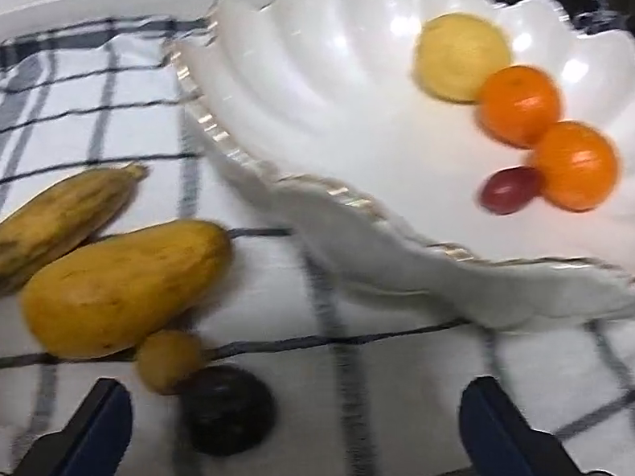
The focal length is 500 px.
(1) To put the banana at the image centre by sliding the object itself, should it move right or left?
Solution: Right.
(2) Suppose this photo were printed on window glass so it reads correctly from indoors. Seen from indoors, is the red fruit @ (510, 189) to the right or left of the banana?
Solution: Right.
(3) If we keep only the pixel columns to the right of the red fruit @ (510, 189)'s center, is the mango's center kept?
Solution: No.
(4) In the horizontal range covered by the small yellow fruit @ (170, 360) and the lemon, is the lemon at the right or left end?
Solution: Right.
(5) Which side of the mango, right or left from the camera's view, can a gripper come in from sideways with no risk of bumping the small dark fruit @ (229, 409)?
Solution: Left.
(6) If the picture loses rows of pixels from its bottom, does the lemon outlast the red fruit @ (510, 189)?
Solution: Yes.
